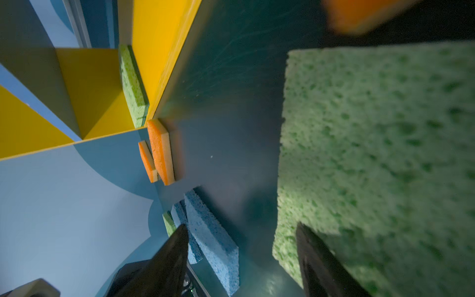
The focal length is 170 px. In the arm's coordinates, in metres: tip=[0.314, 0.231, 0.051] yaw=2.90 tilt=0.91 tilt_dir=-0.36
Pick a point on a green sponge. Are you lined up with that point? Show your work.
Green sponge: pixel (372, 154)
Going straight down, the gripper lands at: (281, 199)
Gap right in the image ≈ 0.042 m
Gap up in the image ≈ 0.054 m
Image right, in the arm's axes = (cos(yaw), sin(yaw)) = (cos(2.90), sin(2.90)) = (-0.971, 0.239)
Image up, in the arm's axes = (-sin(yaw), cos(yaw)) = (-0.239, -0.971)
Move = gap right · image right + gap up · image up = 0.042 · (-0.971, 0.239) + 0.054 · (-0.239, -0.971) = (-0.054, -0.042) m
Target = tip + move = (0.314, 0.231) + (-0.054, -0.042) = (0.260, 0.189) m
Distance to move = √((-0.054)² + (-0.042)²) = 0.068 m
Lined up (within 0.02 m)? 0.068 ≥ 0.02, so no
